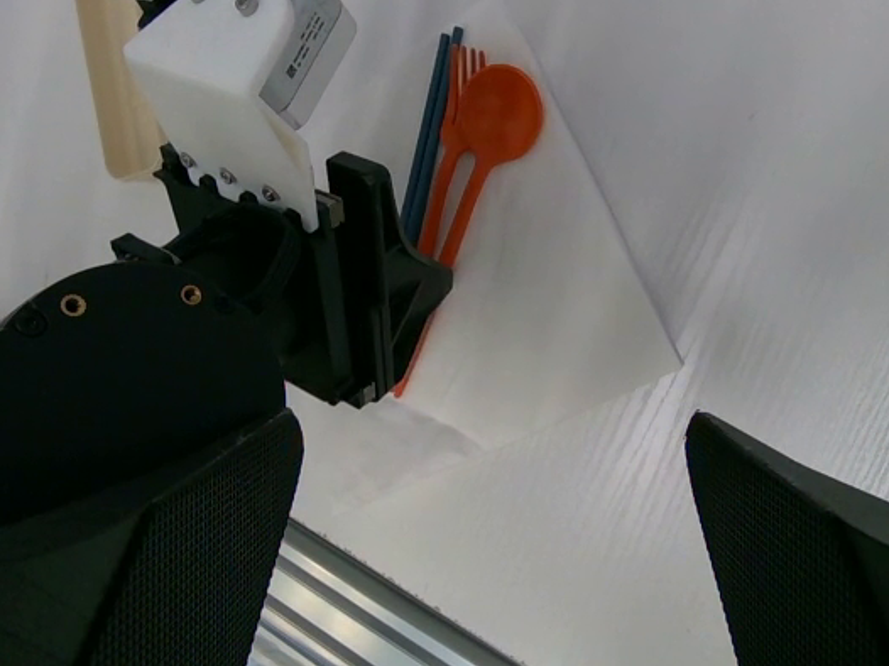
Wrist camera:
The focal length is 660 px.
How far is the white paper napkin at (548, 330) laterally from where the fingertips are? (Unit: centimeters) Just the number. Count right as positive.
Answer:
3
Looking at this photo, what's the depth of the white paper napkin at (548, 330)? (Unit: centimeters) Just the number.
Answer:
32
